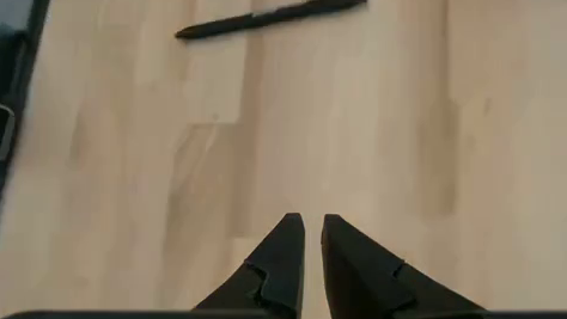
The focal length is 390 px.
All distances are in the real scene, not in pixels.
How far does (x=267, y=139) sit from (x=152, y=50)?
0.124m

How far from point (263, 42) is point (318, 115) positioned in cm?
7.1

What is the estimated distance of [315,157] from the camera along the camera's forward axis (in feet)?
0.825

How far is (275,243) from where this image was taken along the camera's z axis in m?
0.084

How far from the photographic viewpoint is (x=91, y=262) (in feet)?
0.891

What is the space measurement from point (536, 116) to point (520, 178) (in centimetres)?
3.9

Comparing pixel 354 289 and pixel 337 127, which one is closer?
pixel 354 289

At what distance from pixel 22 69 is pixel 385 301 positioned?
375 mm

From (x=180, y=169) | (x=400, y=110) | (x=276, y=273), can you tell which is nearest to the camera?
(x=276, y=273)

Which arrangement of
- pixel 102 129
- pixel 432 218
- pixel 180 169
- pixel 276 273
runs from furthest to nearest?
pixel 102 129 → pixel 180 169 → pixel 432 218 → pixel 276 273

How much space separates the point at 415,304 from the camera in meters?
0.061

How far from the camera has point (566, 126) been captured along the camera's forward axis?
0.221 meters

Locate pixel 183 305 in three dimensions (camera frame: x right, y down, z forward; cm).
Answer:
(-6.4, 9.4, 24.8)

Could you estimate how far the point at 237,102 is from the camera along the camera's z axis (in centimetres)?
27.5

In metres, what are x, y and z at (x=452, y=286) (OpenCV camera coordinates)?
(0.094, 0.070, 0.215)

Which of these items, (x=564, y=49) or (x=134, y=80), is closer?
(x=564, y=49)

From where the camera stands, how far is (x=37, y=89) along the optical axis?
323 millimetres

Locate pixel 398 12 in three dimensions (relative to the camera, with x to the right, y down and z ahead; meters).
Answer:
(0.078, -0.099, 0.262)

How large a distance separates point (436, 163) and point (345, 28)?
0.111m

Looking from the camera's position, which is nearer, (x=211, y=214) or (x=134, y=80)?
(x=211, y=214)

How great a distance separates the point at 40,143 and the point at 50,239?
7.9 cm

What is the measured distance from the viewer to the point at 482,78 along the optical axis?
23.9 cm

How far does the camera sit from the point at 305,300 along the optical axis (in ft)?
0.758
